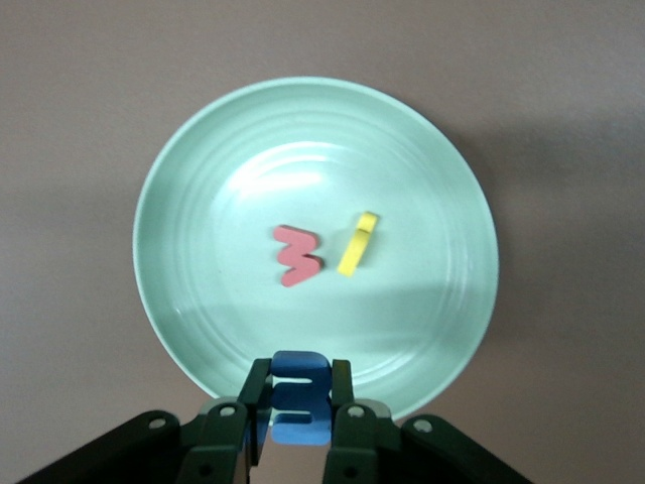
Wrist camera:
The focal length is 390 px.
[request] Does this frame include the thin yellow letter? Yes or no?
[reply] yes
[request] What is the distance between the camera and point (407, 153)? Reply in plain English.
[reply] From where the picture was taken, point (407, 153) is about 20.1 cm away.
